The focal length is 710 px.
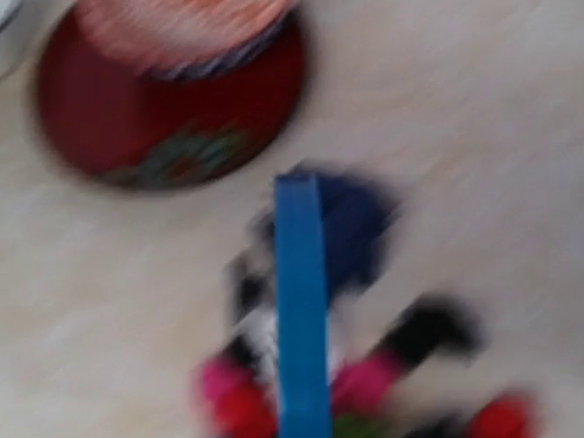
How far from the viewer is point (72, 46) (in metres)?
0.403

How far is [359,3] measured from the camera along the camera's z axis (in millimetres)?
411

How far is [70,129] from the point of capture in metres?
0.380

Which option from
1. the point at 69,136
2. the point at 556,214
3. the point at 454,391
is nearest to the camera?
the point at 454,391

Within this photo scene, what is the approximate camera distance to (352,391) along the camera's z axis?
1.022 feet

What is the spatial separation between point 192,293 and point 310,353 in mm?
217

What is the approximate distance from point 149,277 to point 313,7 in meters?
0.185

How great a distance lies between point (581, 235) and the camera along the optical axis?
13.44 inches

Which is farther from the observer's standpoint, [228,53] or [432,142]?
[432,142]

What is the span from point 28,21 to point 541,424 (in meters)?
0.357

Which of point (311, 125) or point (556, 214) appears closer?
point (556, 214)

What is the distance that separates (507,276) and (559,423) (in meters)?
0.074

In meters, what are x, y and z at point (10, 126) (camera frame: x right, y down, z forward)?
(-0.165, -0.054, 0.401)

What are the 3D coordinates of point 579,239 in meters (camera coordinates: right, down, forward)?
(0.143, 0.011, 0.341)

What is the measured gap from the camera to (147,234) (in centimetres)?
36.4

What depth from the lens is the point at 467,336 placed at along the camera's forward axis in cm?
31.9

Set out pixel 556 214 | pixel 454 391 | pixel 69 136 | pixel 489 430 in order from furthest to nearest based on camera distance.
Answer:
pixel 69 136 → pixel 556 214 → pixel 454 391 → pixel 489 430

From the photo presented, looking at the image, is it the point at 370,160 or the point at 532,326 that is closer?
the point at 532,326

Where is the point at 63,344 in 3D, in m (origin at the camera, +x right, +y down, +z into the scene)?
(-0.113, 0.063, 0.344)

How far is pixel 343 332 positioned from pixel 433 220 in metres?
0.072

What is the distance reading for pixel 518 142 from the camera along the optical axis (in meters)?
0.365

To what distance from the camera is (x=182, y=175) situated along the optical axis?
0.361 metres

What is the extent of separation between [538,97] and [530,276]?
103 millimetres
